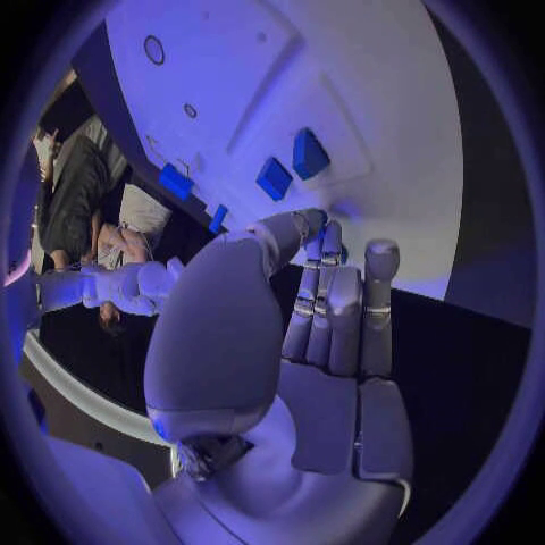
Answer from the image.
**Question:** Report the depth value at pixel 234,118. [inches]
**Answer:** 3.3 in, roughly.

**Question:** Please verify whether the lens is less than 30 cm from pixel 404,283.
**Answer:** Yes

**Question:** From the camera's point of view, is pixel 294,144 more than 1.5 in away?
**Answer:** Yes

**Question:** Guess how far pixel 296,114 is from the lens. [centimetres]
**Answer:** 6.5 cm from the camera.

